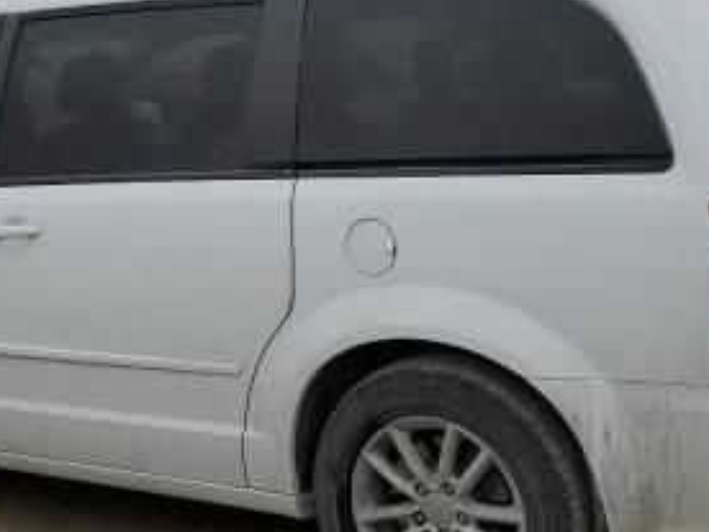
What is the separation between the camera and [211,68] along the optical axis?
3787mm

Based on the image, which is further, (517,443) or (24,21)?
(24,21)

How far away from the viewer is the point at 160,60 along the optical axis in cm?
388

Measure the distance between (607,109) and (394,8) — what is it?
68cm

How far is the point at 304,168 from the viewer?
11.6 ft

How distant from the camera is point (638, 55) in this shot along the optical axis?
3.17 m

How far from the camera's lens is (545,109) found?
3264 mm

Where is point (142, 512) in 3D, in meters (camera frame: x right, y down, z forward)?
(-0.71, 0.82, 4.50)

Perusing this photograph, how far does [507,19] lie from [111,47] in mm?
1304

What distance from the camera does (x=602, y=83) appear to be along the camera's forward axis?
3.21m

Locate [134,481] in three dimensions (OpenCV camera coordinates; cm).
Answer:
(-65, 63, 397)

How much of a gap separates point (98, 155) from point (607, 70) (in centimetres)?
156

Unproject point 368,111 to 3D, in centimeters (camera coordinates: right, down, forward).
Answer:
(4, -41, 349)

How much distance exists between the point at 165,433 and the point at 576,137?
4.81ft

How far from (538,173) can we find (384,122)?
463 mm

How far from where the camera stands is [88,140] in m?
3.95

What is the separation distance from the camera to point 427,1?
3480mm

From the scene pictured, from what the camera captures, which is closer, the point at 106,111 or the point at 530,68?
the point at 530,68

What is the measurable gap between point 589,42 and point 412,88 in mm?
484

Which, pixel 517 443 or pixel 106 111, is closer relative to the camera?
pixel 517 443

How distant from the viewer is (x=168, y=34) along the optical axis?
3889 mm
